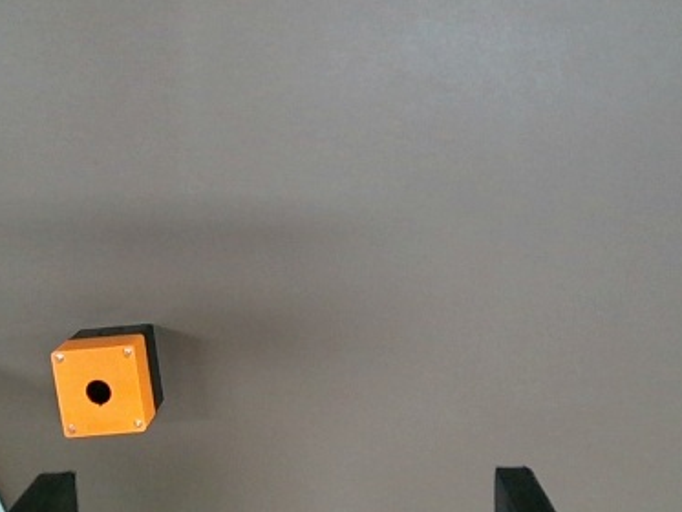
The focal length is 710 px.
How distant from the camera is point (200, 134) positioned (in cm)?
61.9

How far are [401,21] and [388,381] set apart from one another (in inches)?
12.77

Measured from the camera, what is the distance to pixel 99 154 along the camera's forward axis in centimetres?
62.3

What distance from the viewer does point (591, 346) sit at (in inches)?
25.82

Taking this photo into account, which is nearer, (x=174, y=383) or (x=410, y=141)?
(x=410, y=141)

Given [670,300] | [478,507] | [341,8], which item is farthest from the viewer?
[478,507]

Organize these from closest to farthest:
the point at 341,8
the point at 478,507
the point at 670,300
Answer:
the point at 341,8 < the point at 670,300 < the point at 478,507

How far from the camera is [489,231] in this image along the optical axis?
2.082ft

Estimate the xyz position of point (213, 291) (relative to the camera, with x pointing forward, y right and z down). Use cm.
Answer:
(64.8, -11.7, 3.2)

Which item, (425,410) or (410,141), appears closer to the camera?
(410,141)

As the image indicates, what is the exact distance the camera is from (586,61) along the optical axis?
60.3 cm

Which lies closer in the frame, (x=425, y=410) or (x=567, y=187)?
(x=567, y=187)

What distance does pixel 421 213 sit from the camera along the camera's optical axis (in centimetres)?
63.2

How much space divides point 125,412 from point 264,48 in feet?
1.094

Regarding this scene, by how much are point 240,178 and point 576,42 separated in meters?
0.315

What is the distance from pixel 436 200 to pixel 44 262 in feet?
1.180

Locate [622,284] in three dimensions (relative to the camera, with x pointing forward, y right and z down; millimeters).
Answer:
(644, 255, 25)

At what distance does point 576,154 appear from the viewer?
0.620m

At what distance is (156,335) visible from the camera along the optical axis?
0.657m

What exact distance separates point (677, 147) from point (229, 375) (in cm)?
45.2

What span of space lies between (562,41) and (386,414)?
14.58 inches

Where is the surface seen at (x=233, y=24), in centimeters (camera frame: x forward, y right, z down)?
(60.0, -9.3, -19.9)

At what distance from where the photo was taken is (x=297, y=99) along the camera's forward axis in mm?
612
